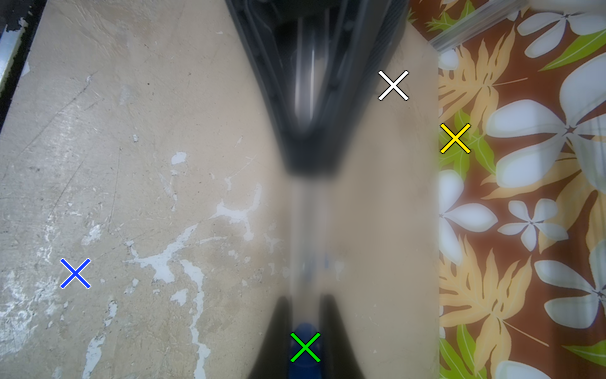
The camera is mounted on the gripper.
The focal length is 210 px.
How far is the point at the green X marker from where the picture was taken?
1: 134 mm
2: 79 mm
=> 2: 79 mm
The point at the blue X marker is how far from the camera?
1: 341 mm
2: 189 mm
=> 2: 189 mm
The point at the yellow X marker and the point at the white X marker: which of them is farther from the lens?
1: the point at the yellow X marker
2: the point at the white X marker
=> 1: the point at the yellow X marker
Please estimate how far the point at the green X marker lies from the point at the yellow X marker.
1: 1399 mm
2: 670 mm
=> 2: 670 mm
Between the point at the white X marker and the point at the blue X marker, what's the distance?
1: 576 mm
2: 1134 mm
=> 1: 576 mm
